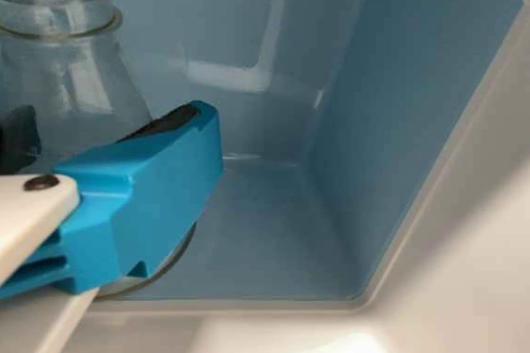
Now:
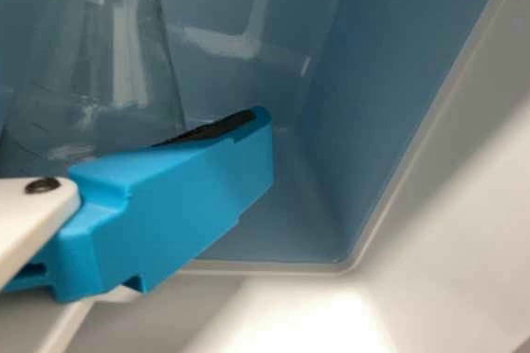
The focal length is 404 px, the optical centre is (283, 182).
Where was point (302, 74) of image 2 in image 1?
[315, 107]
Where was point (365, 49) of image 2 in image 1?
[375, 89]
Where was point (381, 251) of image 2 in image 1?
[395, 288]
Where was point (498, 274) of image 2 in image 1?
[514, 321]
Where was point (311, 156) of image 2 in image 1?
[323, 189]
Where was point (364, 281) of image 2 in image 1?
[379, 318]
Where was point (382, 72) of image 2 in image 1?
[392, 112]
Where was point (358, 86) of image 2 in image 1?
[368, 123]
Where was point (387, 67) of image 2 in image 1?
[398, 108]
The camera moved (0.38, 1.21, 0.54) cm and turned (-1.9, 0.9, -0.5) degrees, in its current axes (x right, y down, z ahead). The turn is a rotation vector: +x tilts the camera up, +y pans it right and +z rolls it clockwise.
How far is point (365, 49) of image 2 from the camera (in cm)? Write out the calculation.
Match in image 1: (375, 89)
Lens distortion: small
Without the rotation = (375, 89) rotated by (1.9, -0.9, 0.5) degrees = (370, 76)
Shift in y = 76 - 49 = 27 px
Pixels from centre = 76 - 182 = -106 px
Depth = (focal length * move down - pixels from centre * move ahead) / shift = (404 * 1.21 - (-106) * 0.54) / 27 = (488.84 - (-57.24)) / 27 = 546.08 / 27 = 20.2 cm
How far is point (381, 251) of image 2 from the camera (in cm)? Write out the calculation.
Match in image 1: (395, 288)
Lens distortion: small
Without the rotation = (395, 288) rotated by (1.9, -0.9, 0.5) degrees = (386, 274)
Shift in y = 274 - 251 = 23 px
Pixels from centre = 274 - 182 = 92 px
Depth = (focal length * move down - pixels from centre * move ahead) / shift = (404 * 1.21 - 92 * 0.54) / 23 = (488.84 - 49.68) / 23 = 439.16 / 23 = 19.1 cm
